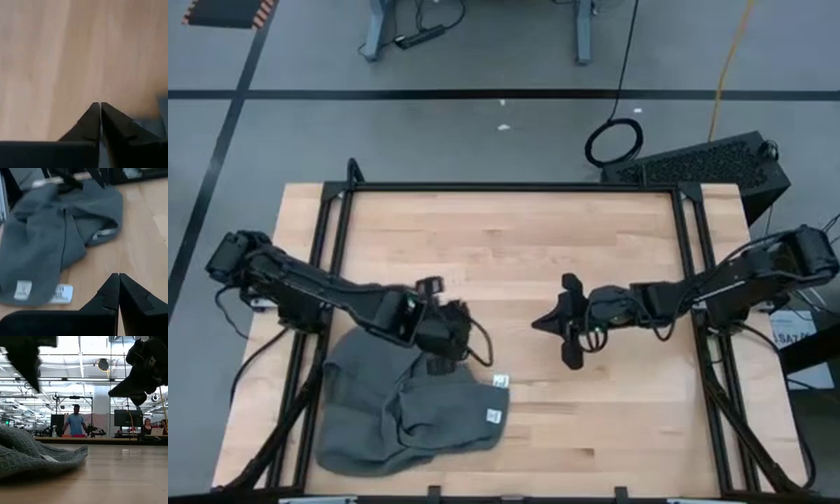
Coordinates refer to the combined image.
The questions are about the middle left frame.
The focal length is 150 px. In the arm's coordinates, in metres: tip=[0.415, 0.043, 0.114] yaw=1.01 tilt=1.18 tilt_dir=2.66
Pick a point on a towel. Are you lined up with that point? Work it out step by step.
Towel: at (72, 245)
Spot straight below the gripper: (130, 334)
Gap right in the image ≈ -0.093 m
Gap up in the image ≈ 0.159 m
Image right, in the arm's axes = (cos(yaw), sin(yaw)) = (cos(1.01), sin(1.01)) = (0.532, 0.847)
Image up, in the arm's axes = (-sin(yaw), cos(yaw)) = (-0.847, 0.532)
Move = gap right × image right + gap up × image up = -0.093 × (0.532, 0.847) + 0.159 × (-0.847, 0.532) = (-0.184, 0.006) m
Target = tip + move = (0.415, 0.043) + (-0.184, 0.006) = (0.231, 0.049) m
Distance to move = √((-0.184)² + 0.006²) = 0.184 m
Lined up (within 0.02 m)? 0.184 ≥ 0.02, so no
